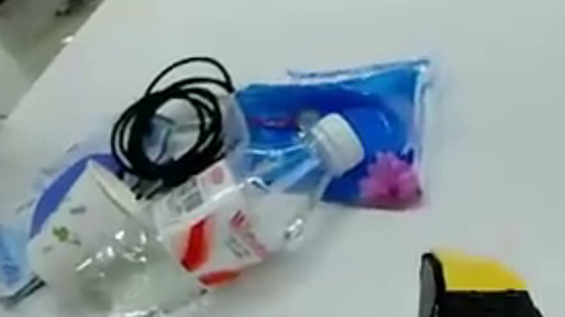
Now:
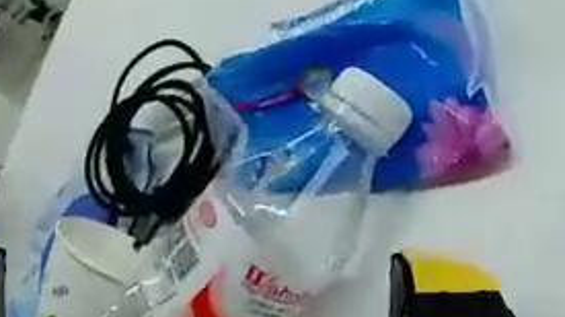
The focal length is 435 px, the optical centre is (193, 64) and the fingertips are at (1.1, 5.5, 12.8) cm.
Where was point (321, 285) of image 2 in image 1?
[274, 247]
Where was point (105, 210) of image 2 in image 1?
[118, 167]
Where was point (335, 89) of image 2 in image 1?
[321, 124]
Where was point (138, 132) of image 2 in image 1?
[162, 119]
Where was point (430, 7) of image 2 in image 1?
[399, 93]
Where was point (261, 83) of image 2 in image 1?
[270, 108]
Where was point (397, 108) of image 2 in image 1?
[356, 148]
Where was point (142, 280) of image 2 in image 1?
[155, 212]
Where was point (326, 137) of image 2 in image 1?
[305, 152]
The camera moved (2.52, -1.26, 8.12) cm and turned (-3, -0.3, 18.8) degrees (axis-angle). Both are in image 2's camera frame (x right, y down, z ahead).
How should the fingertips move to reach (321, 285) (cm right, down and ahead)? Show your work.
Same point in image 1: (274, 247)
Lens distortion: too large to triangulate
Depth ≈ 13.9 cm
Right of the camera ≈ 4.7 cm
Down from the camera ≈ 8.0 cm
From the fingertips = (right, down, depth) - fingertips = (4.7, 8.0, 13.9) - (1.1, 5.5, 12.8) = (3.6, 2.5, 1.1) cm
Between the fingers? no
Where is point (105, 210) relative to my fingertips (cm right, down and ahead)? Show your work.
Same point in image 1: (118, 167)
Lens distortion: too large to triangulate
Depth ≈ 28.9 cm
Right of the camera ≈ -6.2 cm
Down from the camera ≈ 10.3 cm
From the fingertips = (right, down, depth) - fingertips = (-6.2, 10.3, 28.9) - (1.1, 5.5, 12.8) = (-7.3, 4.8, 16.1) cm
Between the fingers? no
